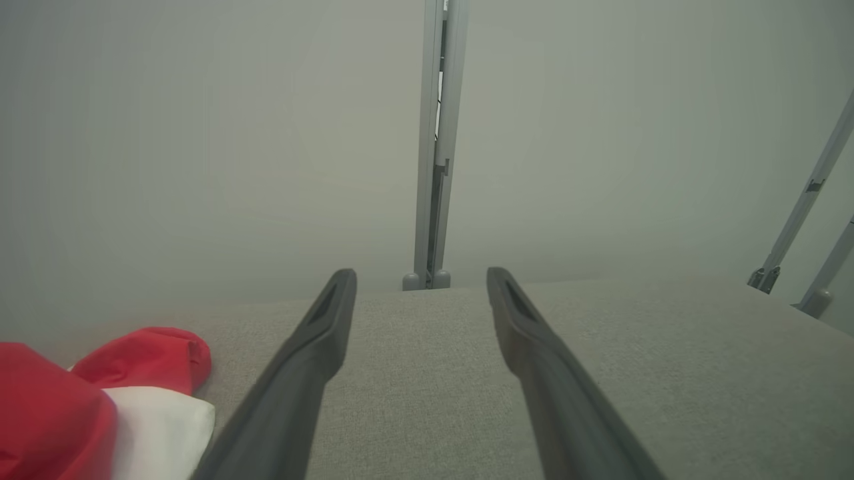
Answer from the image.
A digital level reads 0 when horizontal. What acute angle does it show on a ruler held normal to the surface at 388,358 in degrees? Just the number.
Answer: 90
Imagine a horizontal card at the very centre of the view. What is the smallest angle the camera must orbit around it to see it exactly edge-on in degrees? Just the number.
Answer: 21
